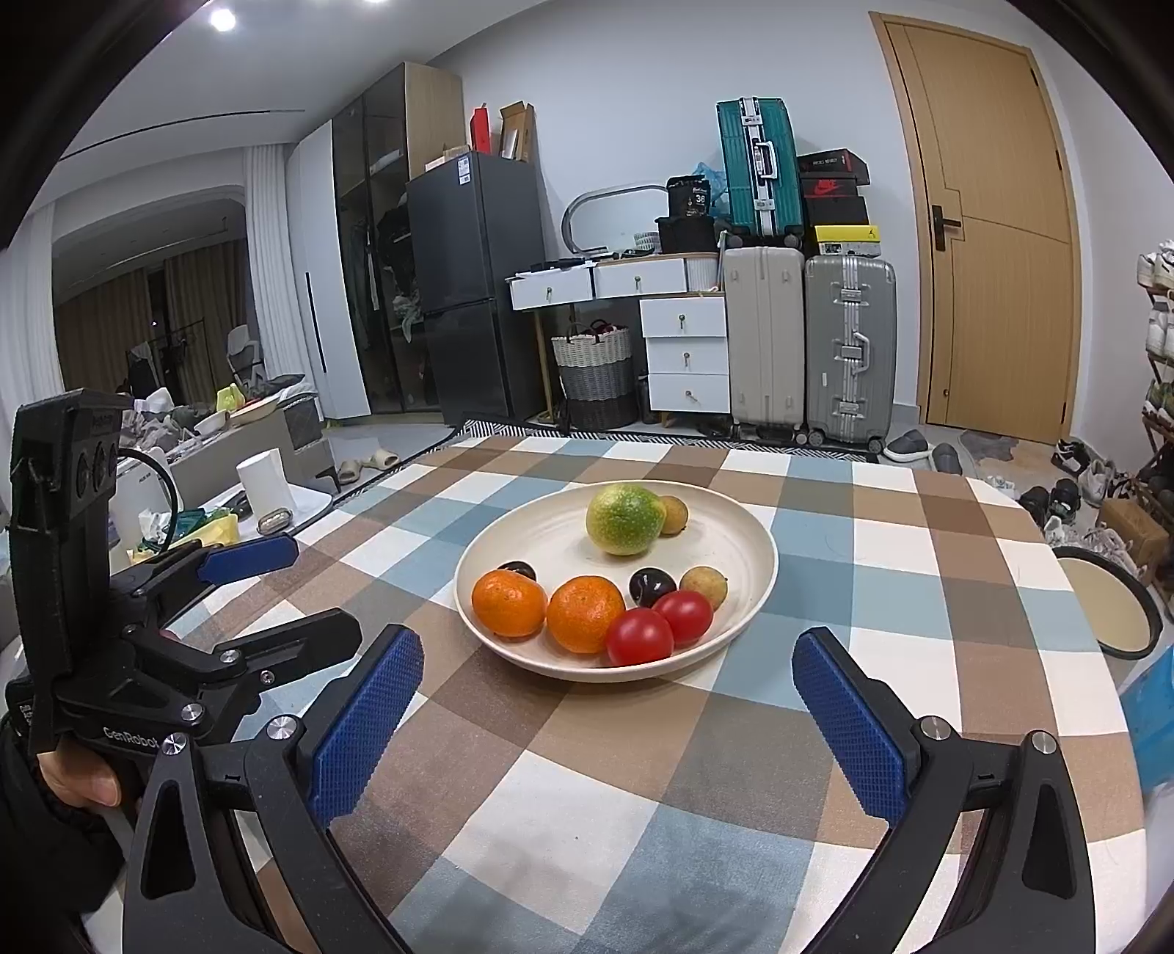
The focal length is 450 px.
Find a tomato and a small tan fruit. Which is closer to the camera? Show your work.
Tomato: pixel (637, 637), depth: about 19.8 cm
Small tan fruit: pixel (703, 581), depth: about 23.9 cm
Depths: 19.8 < 23.9
Answer: tomato
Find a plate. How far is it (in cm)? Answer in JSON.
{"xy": [723, 538], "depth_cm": 30.9}
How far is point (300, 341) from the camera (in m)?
2.743
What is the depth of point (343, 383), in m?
2.796
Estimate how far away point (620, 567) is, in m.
0.298
